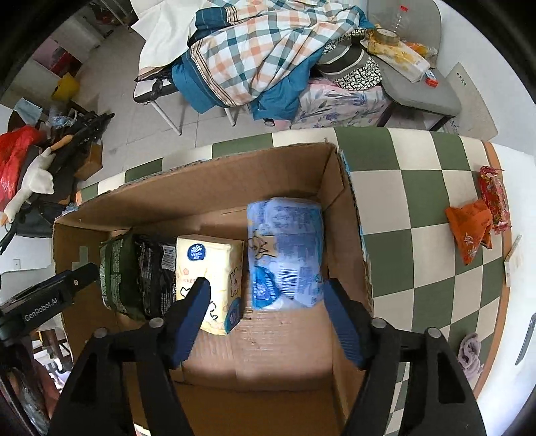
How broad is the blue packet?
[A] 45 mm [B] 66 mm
[B] 66 mm
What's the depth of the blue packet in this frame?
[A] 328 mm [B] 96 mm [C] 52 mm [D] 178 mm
[D] 178 mm
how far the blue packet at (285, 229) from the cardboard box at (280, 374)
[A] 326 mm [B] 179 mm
[B] 179 mm
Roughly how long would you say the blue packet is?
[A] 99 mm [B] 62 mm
[A] 99 mm
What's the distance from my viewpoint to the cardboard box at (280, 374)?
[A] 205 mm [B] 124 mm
[A] 205 mm
